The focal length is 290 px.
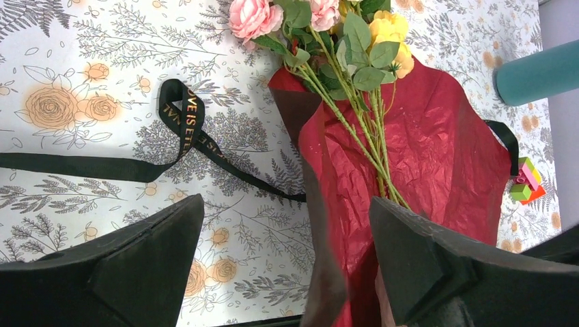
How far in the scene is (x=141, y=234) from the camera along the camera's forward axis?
91 millimetres

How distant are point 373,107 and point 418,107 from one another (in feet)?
0.443

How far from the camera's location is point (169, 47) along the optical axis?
0.339 meters

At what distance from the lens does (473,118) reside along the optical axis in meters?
0.576

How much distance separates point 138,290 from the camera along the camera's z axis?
0.086m

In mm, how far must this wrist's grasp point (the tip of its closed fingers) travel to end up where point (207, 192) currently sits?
214

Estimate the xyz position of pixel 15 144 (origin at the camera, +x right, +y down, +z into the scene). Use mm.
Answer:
(-255, -21, 269)

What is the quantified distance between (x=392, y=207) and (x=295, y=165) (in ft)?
0.912

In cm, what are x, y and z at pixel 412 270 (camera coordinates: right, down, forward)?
(4.1, 3.5, 9.8)

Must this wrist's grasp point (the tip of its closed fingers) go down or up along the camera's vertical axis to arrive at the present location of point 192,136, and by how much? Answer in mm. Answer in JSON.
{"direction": "up", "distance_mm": 52}

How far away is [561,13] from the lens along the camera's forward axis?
74.7cm

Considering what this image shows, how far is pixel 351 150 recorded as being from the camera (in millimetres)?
438

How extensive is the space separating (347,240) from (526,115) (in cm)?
58.7

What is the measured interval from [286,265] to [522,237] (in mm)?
555

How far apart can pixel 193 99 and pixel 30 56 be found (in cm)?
15.4

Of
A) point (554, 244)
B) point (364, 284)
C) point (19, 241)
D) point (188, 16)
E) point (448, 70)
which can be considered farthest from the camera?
point (448, 70)

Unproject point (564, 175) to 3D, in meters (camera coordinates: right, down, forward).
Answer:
(0.664, 0.021, 0.705)

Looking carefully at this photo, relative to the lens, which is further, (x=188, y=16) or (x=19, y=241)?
(x=188, y=16)

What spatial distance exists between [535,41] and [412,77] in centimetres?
50.4

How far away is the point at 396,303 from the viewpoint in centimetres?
11.2

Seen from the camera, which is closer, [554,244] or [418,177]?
[554,244]

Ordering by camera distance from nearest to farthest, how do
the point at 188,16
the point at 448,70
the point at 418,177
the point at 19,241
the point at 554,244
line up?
1. the point at 554,244
2. the point at 19,241
3. the point at 188,16
4. the point at 418,177
5. the point at 448,70

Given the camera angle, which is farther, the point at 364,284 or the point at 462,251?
the point at 364,284

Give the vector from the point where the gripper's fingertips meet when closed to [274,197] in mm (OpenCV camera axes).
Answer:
(-19, 20, 227)

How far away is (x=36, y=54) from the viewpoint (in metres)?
0.283

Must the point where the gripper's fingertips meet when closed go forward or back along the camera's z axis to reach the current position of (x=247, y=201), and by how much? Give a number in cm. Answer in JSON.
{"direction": "forward", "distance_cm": 21.1}

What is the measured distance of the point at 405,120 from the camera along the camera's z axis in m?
0.490
